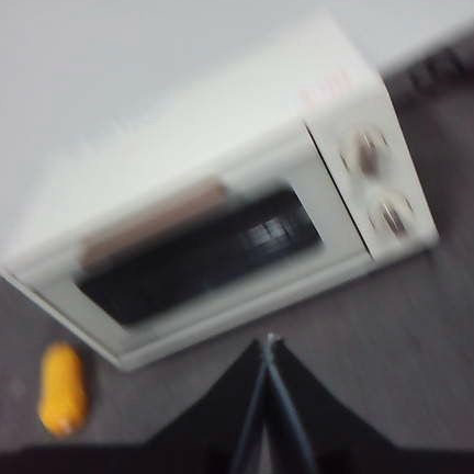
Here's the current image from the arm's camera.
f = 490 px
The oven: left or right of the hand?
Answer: left
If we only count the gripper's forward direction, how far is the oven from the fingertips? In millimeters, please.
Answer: 294 millimeters
